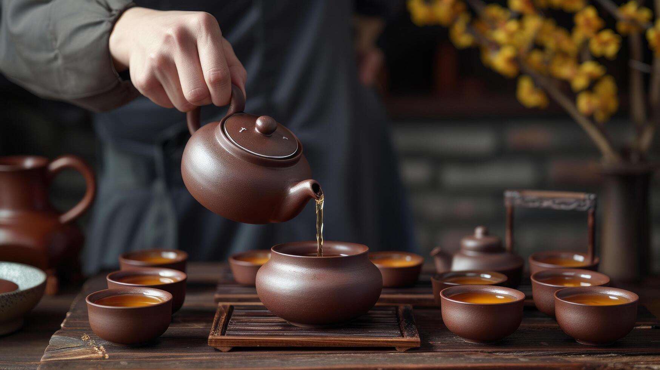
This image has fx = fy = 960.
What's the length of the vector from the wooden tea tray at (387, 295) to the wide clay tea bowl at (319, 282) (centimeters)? about 13.8 centimetres
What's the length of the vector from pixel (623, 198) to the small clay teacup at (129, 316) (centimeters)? about 55.2 centimetres
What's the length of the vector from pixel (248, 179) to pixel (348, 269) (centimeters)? about 11.1 centimetres
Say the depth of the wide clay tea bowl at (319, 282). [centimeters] about 77.2 centimetres
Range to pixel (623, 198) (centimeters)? about 102.6 centimetres
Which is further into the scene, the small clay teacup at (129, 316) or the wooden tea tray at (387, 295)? the wooden tea tray
